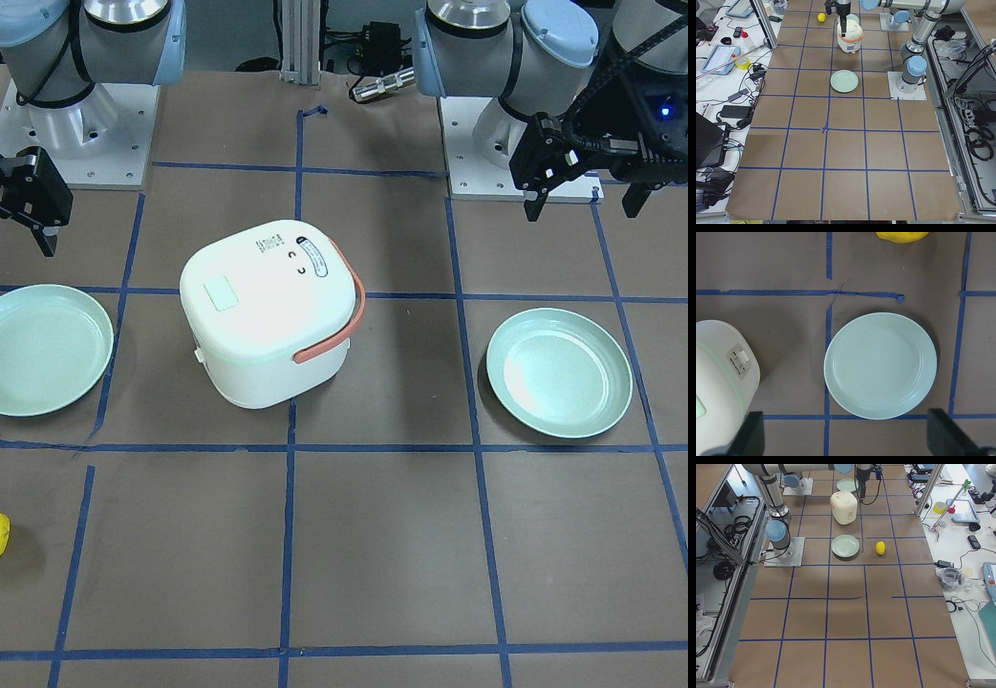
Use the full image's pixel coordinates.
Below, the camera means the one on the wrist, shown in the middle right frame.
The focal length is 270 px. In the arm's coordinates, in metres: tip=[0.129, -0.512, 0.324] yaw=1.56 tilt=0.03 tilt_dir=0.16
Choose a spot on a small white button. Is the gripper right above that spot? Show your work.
Small white button: pixel (744, 356)
Where the gripper would land: (829, 328)
Gap right in the image ≈ -0.133 m
Gap up in the image ≈ -0.027 m
Image right, in the arm's axes = (cos(yaw), sin(yaw)) = (cos(1.56), sin(1.56)) = (0.011, 1.000)
Image up, in the arm's axes = (-sin(yaw), cos(yaw)) = (-1.000, 0.011)
Move = gap right · image right + gap up · image up = -0.133 · (0.011, 1.000) + (-0.027) · (-1.000, 0.011) = (0.026, -0.133) m
New position = tip + move = (0.129, -0.512) + (0.026, -0.133) = (0.155, -0.645) m
Distance to move = √(0.026² + (-0.133)²) = 0.136 m
Lined up (within 0.02 m)? 0.136 ≥ 0.02, so no
